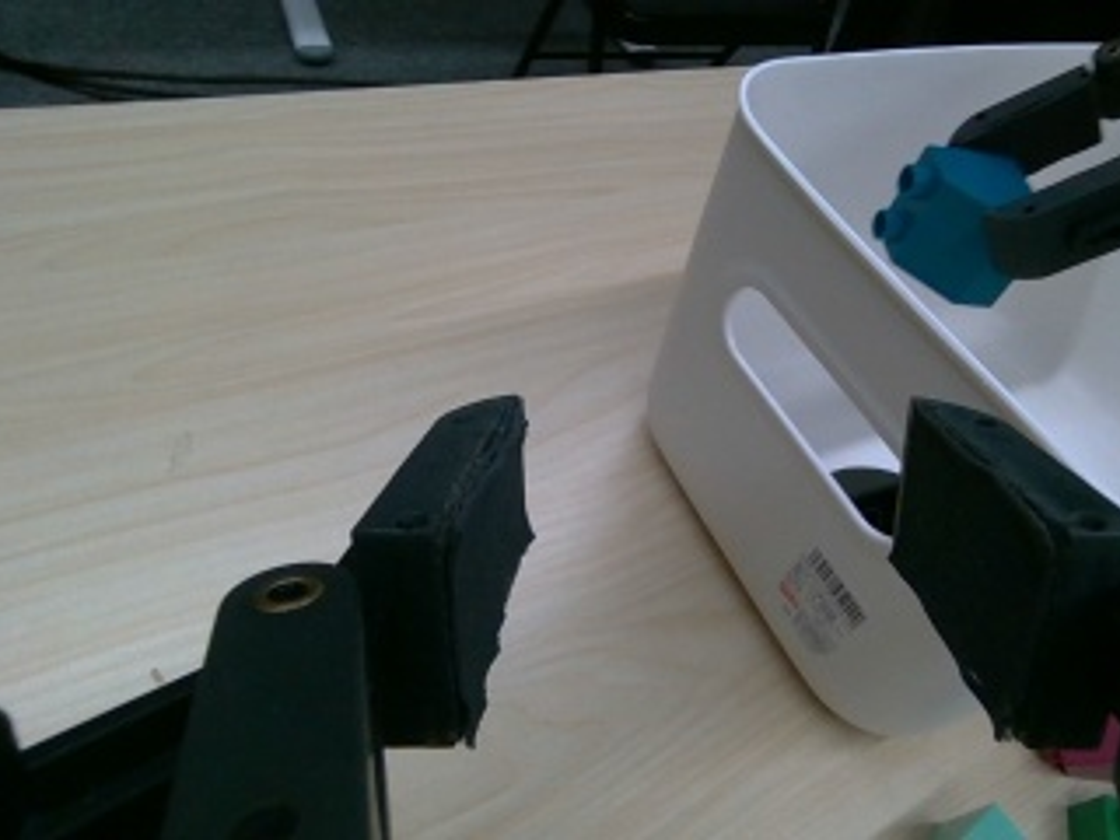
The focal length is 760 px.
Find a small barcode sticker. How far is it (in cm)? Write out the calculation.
Pixel: (817, 603)
Endpoints: (794, 569), (842, 638)
Size in pixels = sqrt((842 - 794)**2 + (638 - 569)**2) = 84 px
Physical size ~ 2.5 cm
Distance from the camera = focal length * physical size / size in pixels = 760 * 2.5 / 84 = 22.6 cm
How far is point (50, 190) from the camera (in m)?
0.324
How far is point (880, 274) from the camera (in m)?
0.170
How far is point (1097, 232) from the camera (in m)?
0.190
